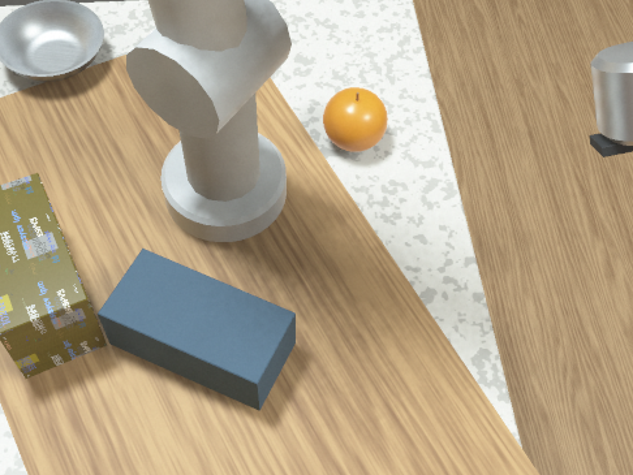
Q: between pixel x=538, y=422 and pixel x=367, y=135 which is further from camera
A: pixel x=538, y=422
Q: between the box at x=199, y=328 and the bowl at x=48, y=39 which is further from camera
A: bowl
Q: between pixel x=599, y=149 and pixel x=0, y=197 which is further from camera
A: pixel x=0, y=197
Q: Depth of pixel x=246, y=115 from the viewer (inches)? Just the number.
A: 27.2
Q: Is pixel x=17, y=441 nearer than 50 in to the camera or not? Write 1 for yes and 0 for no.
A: 1
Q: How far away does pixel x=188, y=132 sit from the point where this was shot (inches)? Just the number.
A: 26.4
